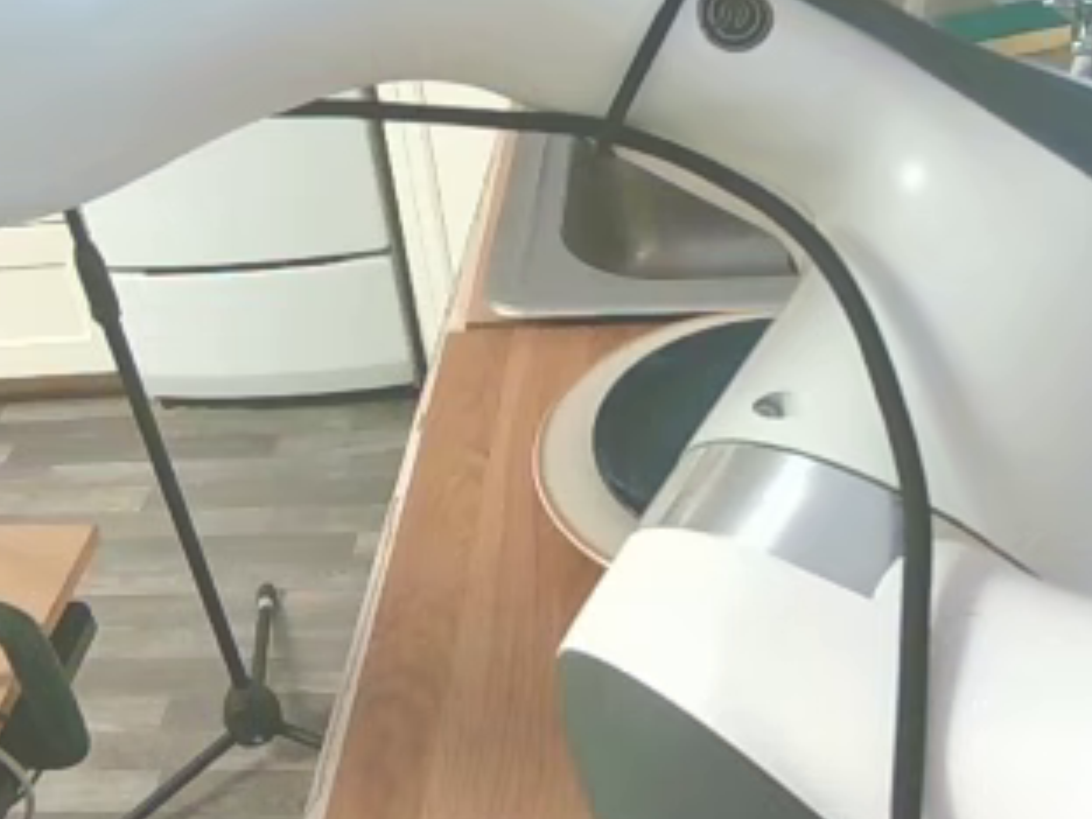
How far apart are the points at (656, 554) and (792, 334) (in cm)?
5.2
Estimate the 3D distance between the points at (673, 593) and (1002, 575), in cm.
5.2
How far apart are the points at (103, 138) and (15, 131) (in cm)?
1.9
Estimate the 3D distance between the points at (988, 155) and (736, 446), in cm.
7.3
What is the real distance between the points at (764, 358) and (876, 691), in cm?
7.7
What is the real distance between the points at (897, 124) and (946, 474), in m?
0.074
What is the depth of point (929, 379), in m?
0.232
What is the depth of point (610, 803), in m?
0.225
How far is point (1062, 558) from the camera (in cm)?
21.8
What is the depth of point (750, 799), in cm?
20.5
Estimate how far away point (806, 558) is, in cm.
21.8
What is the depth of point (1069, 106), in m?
0.257
